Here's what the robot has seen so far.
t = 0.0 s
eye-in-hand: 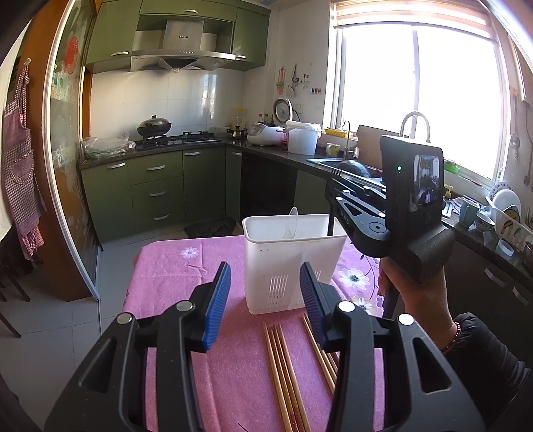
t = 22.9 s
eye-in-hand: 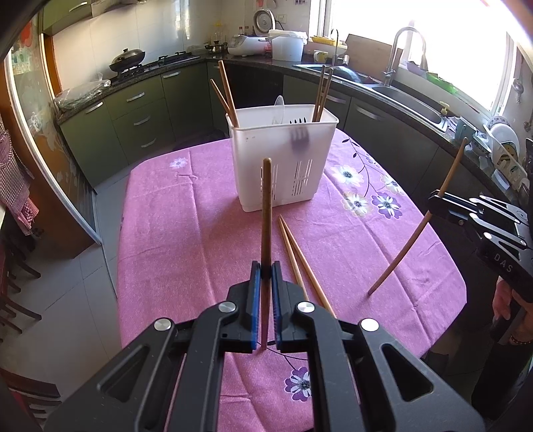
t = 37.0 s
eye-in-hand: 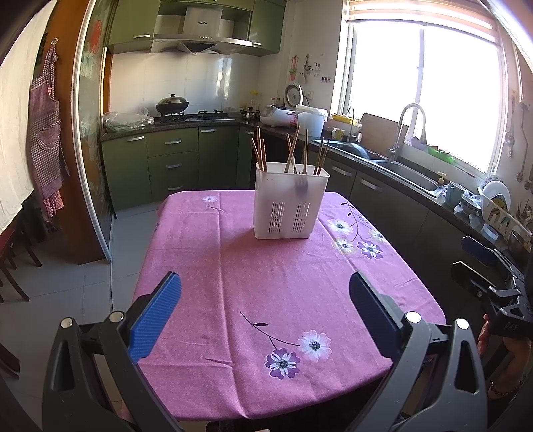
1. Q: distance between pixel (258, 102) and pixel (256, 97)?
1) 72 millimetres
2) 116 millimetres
1
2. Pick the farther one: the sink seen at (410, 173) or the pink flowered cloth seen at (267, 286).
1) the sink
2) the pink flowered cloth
1
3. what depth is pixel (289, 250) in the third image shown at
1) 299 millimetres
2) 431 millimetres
2
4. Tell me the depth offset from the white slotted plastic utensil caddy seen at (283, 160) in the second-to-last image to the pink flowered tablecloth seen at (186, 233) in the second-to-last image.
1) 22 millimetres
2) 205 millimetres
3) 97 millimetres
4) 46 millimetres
4
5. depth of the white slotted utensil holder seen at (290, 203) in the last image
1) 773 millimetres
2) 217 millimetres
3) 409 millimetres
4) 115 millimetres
3
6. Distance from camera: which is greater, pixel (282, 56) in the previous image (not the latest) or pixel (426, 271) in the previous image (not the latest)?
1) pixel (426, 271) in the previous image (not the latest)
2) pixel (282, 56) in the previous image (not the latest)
2
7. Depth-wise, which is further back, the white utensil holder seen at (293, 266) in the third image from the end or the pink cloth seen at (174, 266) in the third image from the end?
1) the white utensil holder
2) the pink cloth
2
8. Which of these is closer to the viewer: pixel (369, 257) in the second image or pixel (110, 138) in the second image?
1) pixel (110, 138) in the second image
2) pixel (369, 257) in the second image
2
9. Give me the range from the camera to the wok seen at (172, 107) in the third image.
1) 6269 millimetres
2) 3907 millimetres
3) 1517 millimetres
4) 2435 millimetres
3
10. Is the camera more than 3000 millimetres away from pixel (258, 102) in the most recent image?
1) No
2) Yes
1
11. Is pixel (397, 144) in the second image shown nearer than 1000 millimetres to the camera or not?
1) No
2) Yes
2
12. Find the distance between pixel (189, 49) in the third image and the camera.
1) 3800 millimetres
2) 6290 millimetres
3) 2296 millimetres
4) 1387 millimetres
4
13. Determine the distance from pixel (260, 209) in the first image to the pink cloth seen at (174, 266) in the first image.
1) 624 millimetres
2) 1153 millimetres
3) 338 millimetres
2
